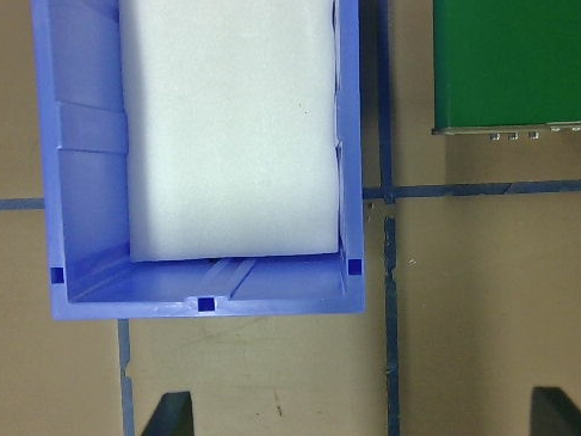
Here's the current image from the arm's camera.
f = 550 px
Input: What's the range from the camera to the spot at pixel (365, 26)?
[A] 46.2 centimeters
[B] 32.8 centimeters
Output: A
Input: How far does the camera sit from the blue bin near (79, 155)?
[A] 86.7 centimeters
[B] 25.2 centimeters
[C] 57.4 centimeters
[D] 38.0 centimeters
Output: D
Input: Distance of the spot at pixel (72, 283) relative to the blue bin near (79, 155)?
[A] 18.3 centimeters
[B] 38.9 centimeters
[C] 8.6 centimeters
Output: C
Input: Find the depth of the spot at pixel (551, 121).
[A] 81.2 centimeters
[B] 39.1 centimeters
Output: B
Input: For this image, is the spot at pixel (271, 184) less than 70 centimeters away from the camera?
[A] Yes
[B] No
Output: A
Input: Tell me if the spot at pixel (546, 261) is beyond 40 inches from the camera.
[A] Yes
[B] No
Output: B
